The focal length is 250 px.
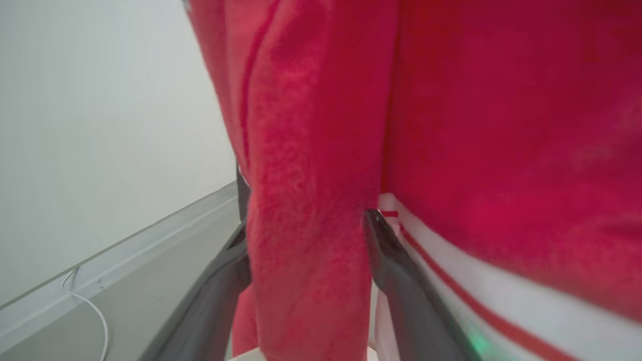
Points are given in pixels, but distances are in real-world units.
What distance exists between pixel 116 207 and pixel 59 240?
0.132 meters

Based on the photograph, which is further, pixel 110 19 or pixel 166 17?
pixel 166 17

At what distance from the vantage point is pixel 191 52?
642 mm

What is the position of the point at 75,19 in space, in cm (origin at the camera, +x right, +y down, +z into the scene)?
(-44.7, -29.5, 44.0)

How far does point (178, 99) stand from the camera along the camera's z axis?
656 mm

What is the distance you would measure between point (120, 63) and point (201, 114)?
0.211 metres

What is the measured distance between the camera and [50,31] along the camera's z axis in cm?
41.6

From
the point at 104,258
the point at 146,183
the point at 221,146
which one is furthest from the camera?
the point at 221,146

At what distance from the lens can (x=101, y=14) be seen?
1.579 feet

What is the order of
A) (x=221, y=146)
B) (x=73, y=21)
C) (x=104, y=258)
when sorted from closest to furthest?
1. (x=73, y=21)
2. (x=104, y=258)
3. (x=221, y=146)

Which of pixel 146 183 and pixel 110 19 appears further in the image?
pixel 146 183

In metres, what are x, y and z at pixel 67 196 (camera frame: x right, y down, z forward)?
(-0.513, 0.030, 0.477)

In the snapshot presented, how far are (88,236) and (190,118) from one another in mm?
373

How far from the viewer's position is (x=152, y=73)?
0.583 metres

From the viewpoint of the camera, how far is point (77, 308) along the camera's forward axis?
455mm

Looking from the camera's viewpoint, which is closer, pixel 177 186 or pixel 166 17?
pixel 166 17

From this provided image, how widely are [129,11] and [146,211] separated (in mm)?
461

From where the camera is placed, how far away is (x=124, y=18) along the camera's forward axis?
20.27 inches

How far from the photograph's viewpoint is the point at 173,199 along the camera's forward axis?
0.702m

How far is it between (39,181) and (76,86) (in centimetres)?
19.3

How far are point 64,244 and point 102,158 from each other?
197mm

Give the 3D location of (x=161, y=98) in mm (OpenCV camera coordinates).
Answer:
(-393, -202, 619)

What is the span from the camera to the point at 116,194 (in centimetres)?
58.0
